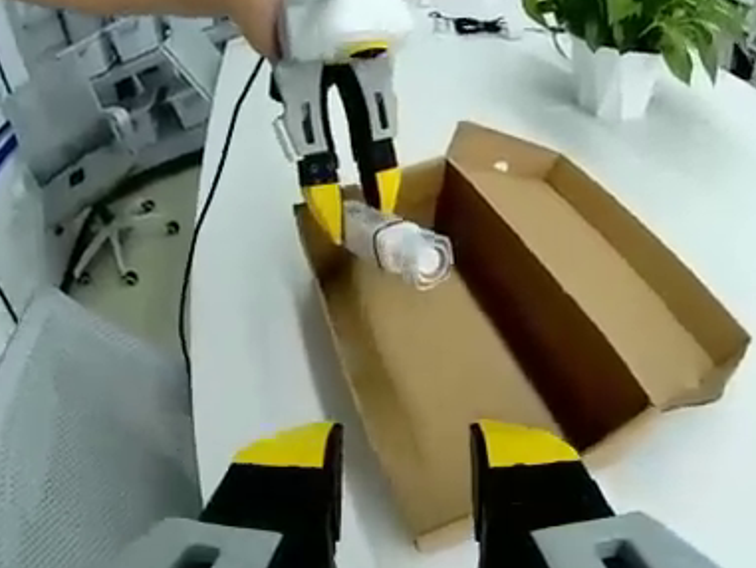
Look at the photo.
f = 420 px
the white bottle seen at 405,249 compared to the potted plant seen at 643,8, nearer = white bottle
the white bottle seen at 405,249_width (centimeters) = 3
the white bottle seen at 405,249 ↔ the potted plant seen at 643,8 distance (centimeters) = 50
